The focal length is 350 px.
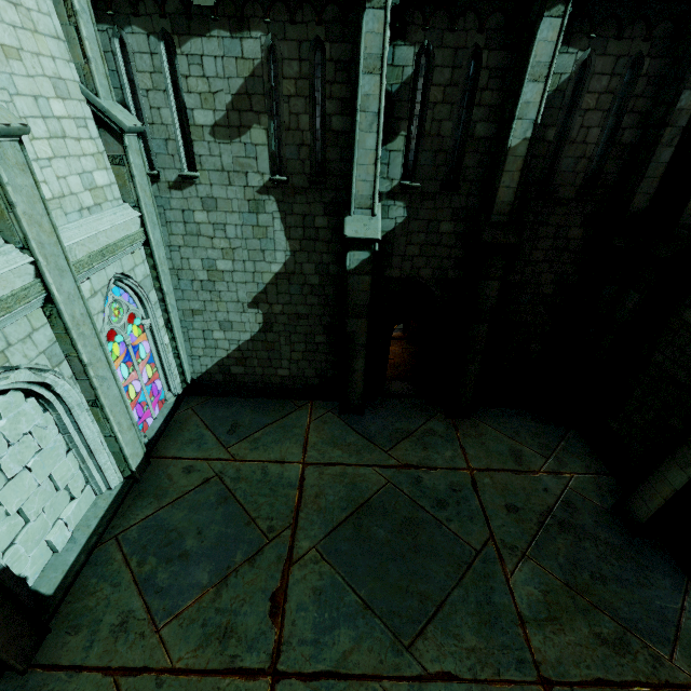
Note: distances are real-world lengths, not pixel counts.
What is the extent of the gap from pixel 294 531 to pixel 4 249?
7.02 meters

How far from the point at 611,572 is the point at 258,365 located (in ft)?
31.6

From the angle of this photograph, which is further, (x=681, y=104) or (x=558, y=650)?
(x=681, y=104)

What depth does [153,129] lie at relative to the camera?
7.62m

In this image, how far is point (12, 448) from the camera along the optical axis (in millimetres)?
5742

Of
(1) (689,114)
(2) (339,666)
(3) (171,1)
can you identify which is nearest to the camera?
(2) (339,666)

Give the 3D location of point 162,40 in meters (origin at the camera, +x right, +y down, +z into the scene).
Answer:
(-3.62, -6.03, 6.83)

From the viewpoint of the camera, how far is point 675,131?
7.12 meters

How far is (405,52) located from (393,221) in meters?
3.24

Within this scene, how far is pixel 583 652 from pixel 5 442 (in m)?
10.2

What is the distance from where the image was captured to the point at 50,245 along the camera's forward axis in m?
5.49

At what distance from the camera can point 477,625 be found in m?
6.08

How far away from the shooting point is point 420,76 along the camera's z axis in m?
9.44

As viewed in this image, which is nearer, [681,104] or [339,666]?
[339,666]

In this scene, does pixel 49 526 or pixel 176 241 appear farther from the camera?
pixel 176 241

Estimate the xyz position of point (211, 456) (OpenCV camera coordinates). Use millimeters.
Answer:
(-3471, 2858, 8922)

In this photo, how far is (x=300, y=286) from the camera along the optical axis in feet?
30.8

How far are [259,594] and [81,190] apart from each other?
836 centimetres

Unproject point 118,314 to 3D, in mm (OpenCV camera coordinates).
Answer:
(-5525, -748, 8398)

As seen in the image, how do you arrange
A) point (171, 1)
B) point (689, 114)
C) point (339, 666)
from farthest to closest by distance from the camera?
point (689, 114)
point (171, 1)
point (339, 666)

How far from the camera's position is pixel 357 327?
911 cm

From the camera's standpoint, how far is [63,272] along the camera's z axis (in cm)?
577

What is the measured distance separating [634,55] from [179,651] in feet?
44.9
